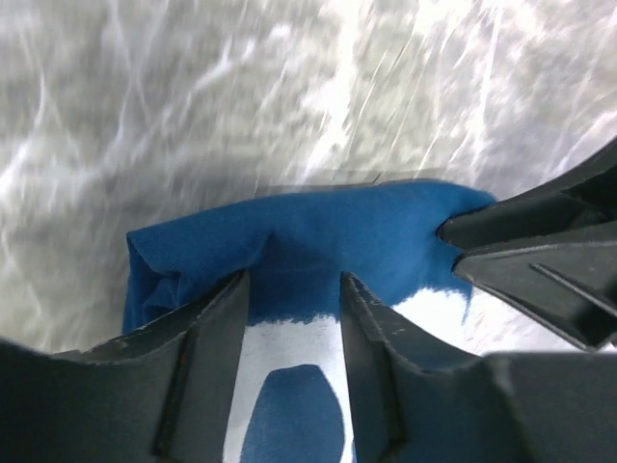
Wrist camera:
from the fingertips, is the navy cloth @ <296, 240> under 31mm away yes
